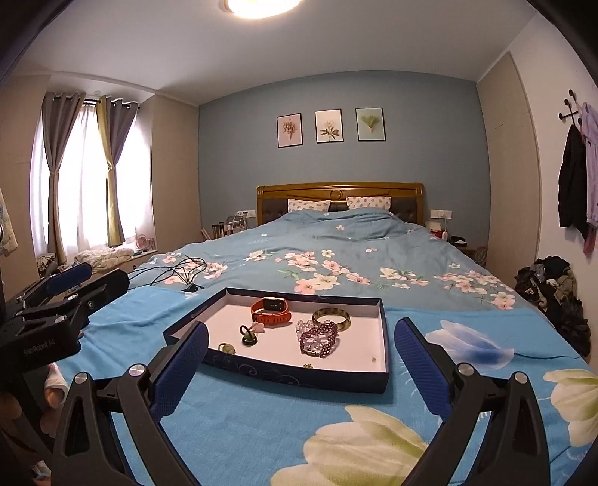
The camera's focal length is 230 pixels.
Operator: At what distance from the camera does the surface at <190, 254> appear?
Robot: 1.23 m
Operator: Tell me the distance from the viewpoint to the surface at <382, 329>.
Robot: 0.31 m
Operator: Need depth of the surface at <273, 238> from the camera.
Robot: 1.31 m
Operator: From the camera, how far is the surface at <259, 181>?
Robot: 2.58 m
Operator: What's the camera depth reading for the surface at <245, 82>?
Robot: 2.12 m
